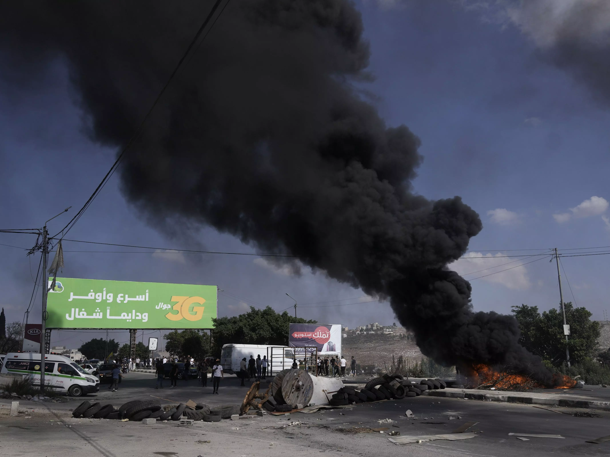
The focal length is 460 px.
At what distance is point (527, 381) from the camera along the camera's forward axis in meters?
18.5

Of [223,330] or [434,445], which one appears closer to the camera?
[434,445]

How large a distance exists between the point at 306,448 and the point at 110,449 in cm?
342

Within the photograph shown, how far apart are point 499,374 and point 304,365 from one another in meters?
15.6

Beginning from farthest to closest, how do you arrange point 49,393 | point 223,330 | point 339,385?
point 223,330
point 49,393
point 339,385

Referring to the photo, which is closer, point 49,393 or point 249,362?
point 49,393

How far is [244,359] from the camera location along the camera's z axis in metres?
28.7

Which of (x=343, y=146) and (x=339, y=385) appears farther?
(x=343, y=146)

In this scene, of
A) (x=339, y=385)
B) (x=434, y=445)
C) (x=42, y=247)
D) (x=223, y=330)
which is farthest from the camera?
(x=223, y=330)

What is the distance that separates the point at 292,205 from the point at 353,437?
1655 centimetres

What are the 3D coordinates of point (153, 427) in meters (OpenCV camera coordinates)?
(-3.61, 4.75, 10.98)

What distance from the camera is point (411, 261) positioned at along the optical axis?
858 inches

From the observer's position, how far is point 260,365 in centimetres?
2925

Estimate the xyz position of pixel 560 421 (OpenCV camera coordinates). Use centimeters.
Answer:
(623, 470, 1106)

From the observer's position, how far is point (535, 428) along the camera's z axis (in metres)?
10.0

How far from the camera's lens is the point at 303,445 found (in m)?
8.80

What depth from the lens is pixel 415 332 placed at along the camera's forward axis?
22.2m

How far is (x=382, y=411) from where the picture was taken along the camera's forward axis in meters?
13.3

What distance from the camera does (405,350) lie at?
69109mm

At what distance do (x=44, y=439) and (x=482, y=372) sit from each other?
1676 cm

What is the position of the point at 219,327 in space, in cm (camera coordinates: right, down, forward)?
(-928, 1078, 5006)

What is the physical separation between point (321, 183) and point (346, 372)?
2124cm

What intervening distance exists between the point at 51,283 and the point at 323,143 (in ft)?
78.4
